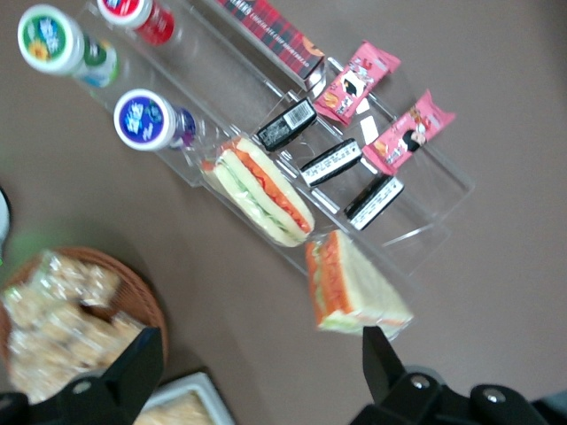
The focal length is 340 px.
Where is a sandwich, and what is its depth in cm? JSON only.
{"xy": [243, 173], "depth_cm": 30.9}
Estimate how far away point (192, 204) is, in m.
0.57
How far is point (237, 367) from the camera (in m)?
0.60
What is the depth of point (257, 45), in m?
0.42
